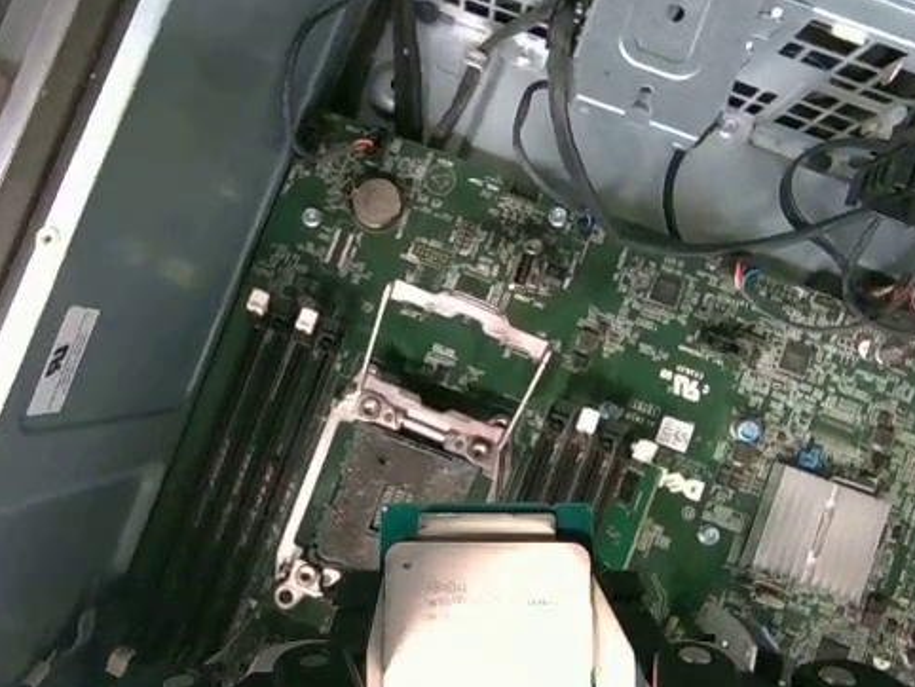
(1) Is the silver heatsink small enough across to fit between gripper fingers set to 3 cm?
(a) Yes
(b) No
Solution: b
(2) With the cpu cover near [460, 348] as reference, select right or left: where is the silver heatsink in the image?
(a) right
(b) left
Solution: a
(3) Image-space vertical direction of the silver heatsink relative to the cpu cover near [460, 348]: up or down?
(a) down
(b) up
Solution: a
